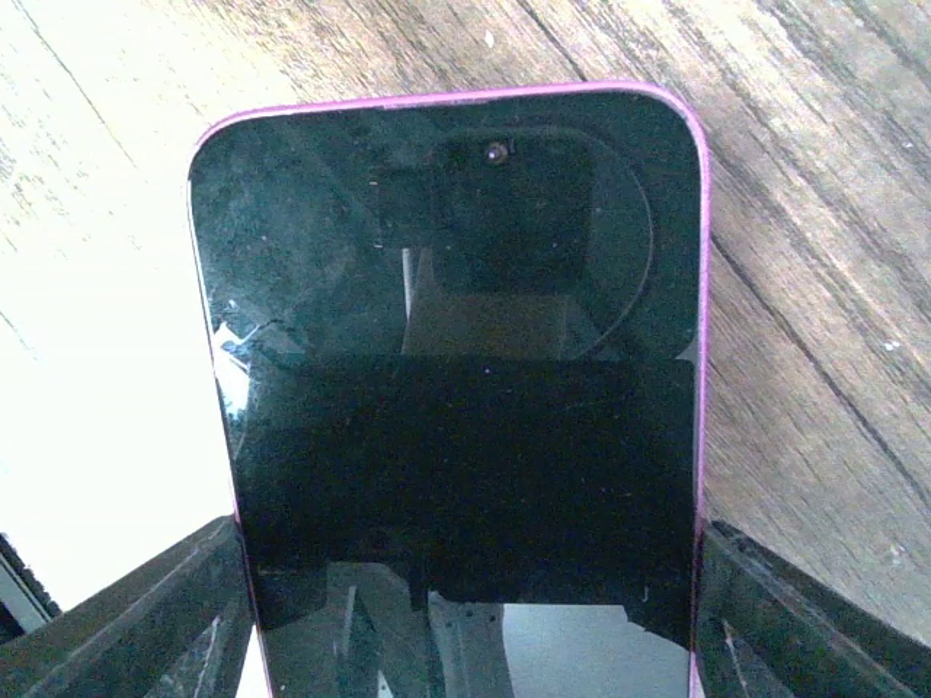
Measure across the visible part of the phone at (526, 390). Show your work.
True size ~ 7.3 cm
Edge pixels: (218, 390), (703, 390)
Size in the image = 703 - 218 = 485 px
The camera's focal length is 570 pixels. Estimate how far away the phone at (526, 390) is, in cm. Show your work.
Depth = focal length * true size / size in the image = 570 * 7.3 / 485 = 8.6 cm
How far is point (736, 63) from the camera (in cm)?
10.5
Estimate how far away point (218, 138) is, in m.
0.080
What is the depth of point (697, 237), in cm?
7.9
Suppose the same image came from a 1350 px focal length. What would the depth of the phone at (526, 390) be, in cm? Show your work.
Depth = focal length * true size / size in the image = 1350 * 7.3 / 485 = 20.3 cm
